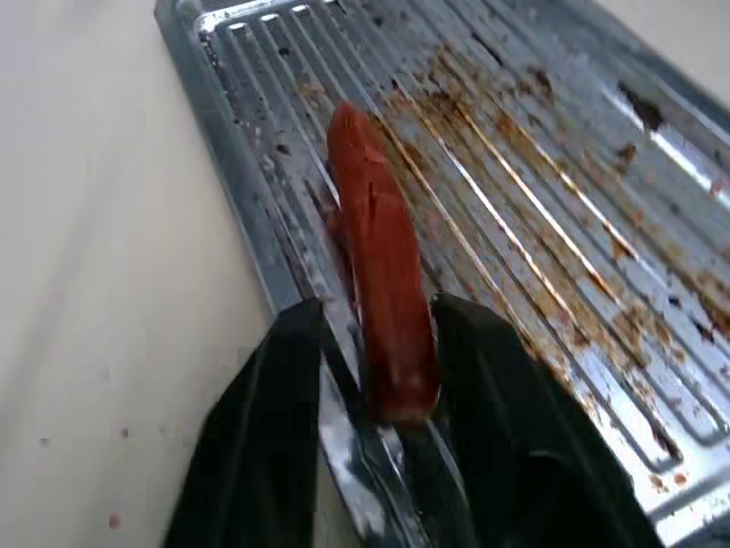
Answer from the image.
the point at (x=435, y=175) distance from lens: 14.4 centimetres
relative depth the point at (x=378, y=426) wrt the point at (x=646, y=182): -3.5 centimetres
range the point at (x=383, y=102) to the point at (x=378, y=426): 11.2 centimetres
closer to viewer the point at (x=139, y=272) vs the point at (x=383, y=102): the point at (x=139, y=272)
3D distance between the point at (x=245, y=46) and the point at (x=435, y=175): 9.8 centimetres
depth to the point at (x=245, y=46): 17.8 centimetres
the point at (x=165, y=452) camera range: 11.1 centimetres
